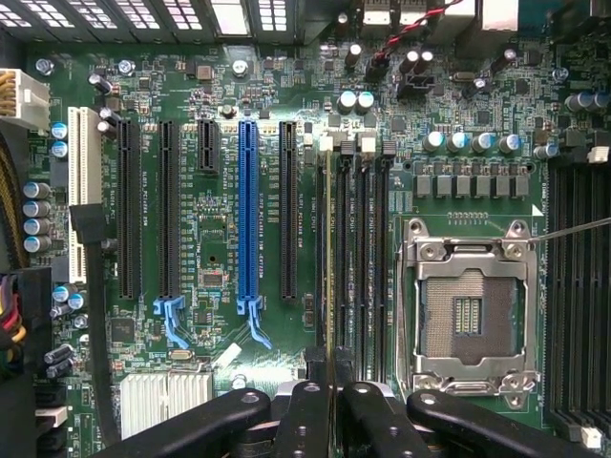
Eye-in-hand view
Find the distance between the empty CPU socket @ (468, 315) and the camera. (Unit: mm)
It's 201 mm away.
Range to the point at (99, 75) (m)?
0.186 m from the camera.
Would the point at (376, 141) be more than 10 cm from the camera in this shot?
yes
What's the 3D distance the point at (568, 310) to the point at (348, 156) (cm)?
roughly 14.9 cm
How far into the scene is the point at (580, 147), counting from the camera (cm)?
The camera is 20.0 cm from the point at (580, 147).
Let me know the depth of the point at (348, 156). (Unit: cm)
Looks like 18.3 cm.
